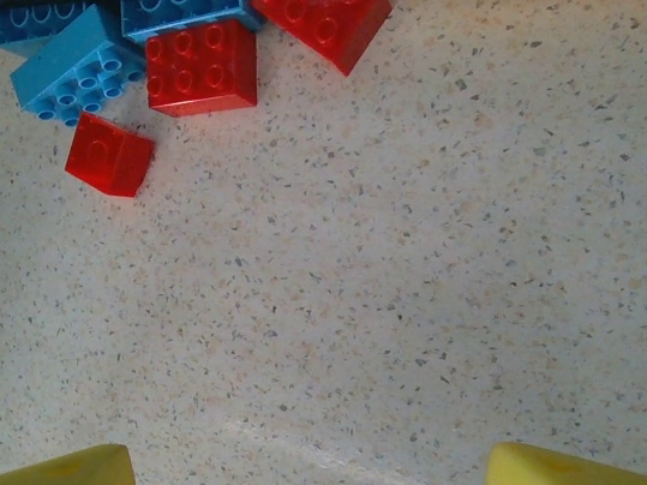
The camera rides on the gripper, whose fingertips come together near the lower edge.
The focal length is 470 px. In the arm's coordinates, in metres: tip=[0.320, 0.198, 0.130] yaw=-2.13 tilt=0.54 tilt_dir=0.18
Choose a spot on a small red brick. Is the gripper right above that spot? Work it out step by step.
Small red brick: pixel (109, 154)
Where the gripper would land: (410, 355)
Error right in the picture ≈ -0.139 m
Error up in the picture ≈ 0.094 m
Picture right, in the arm's axes = (cos(yaw), sin(yaw)) = (cos(-2.13), sin(-2.13)) = (-0.531, -0.848)
Picture up, in the arm's axes = (-sin(yaw), cos(yaw)) = (0.848, -0.531)
Move = error right · picture right + error up · picture up = -0.139 · (-0.531, -0.848) + 0.094 · (0.848, -0.531) = (0.154, 0.068) m
New position = tip + move = (0.320, 0.198) + (0.154, 0.068) = (0.474, 0.266) m
Length of the move = √(0.154² + 0.068²) = 0.168 m
Lined up (within 0.02 m)? 0.168 ≥ 0.02, so no
